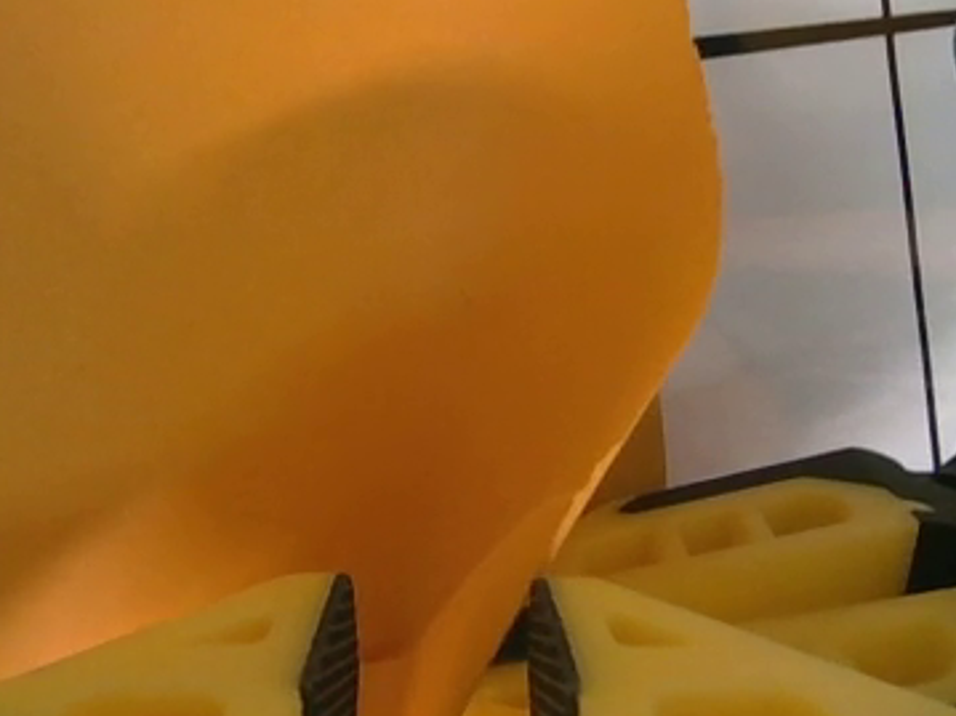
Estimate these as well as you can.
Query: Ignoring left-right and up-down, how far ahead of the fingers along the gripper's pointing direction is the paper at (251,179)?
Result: Around 42 mm to go.
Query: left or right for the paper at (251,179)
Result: My answer: left.
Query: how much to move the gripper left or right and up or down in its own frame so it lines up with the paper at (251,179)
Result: It's 22 mm left and 25 mm up in the gripper's frame.
